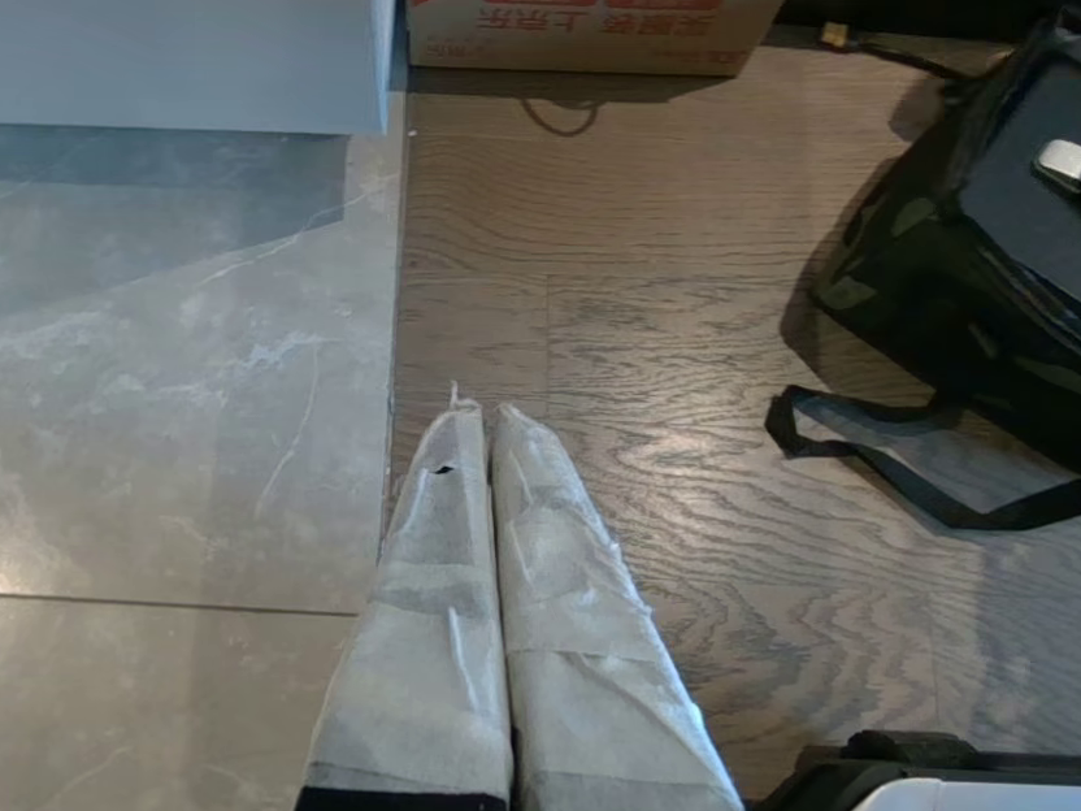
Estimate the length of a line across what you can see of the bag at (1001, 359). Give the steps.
Real span: about 34.7 cm
Endpoints: (1001, 68), (1001, 528)
Apparent span = 528 - 68 = 460 px
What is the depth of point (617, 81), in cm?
75.5
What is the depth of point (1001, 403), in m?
0.648
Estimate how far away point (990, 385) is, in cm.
63.8
